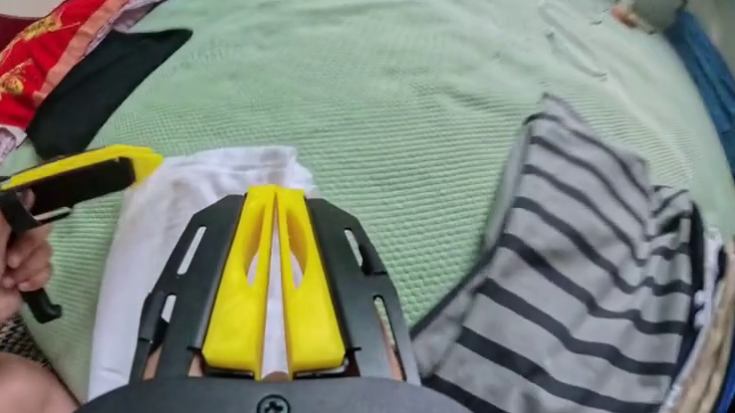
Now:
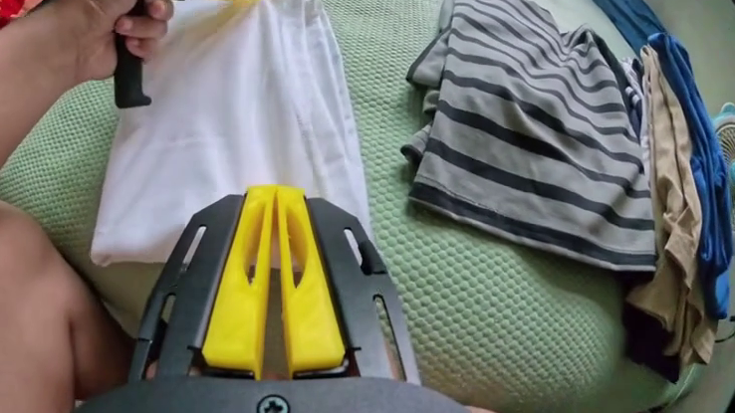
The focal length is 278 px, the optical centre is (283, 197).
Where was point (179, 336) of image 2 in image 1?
on the gripper
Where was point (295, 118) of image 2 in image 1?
hidden
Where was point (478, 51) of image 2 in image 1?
[509, 331]
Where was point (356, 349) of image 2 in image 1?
on the gripper
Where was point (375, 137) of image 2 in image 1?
out of view
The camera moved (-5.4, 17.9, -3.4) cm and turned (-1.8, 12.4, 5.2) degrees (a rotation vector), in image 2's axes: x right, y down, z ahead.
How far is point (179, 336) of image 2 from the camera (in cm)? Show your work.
In image 1: it moves with the camera, so can't triangulate
Depth by eye ≈ 6.1 cm
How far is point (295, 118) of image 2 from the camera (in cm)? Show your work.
In image 1: hidden, so can't triangulate
Depth by eye ≈ 18.5 cm
